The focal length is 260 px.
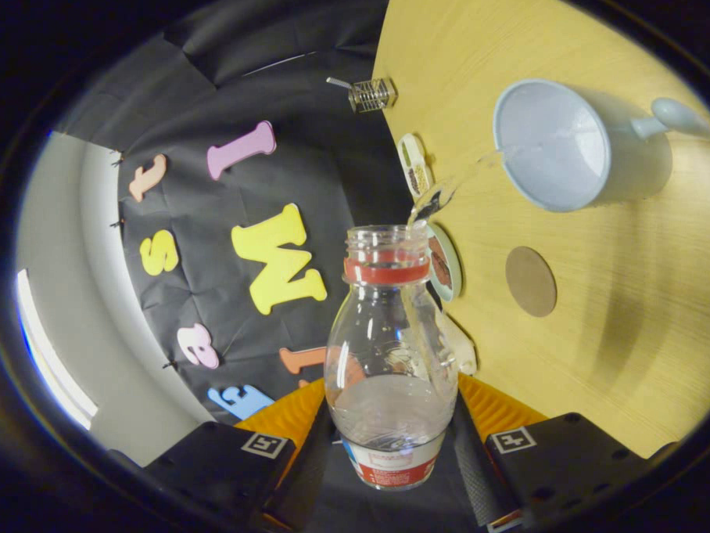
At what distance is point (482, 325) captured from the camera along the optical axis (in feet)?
1.81

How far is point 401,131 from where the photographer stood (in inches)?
25.12

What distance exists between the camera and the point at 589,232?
0.15 m

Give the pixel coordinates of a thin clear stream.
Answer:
(436, 200)

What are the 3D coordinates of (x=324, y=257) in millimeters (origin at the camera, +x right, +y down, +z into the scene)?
(-100, -32, 821)

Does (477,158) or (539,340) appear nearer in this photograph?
(539,340)

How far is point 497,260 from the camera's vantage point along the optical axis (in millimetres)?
377

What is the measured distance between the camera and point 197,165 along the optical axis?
815 millimetres

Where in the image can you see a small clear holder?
(371, 95)

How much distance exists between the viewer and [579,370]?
0.614ft

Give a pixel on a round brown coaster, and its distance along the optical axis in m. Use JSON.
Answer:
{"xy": [532, 281], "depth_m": 0.280}

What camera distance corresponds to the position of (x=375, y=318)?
0.307 ft

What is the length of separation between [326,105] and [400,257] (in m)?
0.93

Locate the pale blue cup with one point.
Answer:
(552, 143)

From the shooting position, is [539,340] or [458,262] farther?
[458,262]

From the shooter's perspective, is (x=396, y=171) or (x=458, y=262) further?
(x=396, y=171)

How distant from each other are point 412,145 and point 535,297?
480 mm

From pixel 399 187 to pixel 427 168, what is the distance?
23.5 cm

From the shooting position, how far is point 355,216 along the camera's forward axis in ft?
2.59

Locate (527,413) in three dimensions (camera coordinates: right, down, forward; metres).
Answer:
(0.070, 0.071, 0.072)

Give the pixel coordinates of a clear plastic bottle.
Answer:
[391,351]

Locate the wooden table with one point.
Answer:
[631, 311]

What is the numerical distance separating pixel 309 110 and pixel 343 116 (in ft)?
0.44
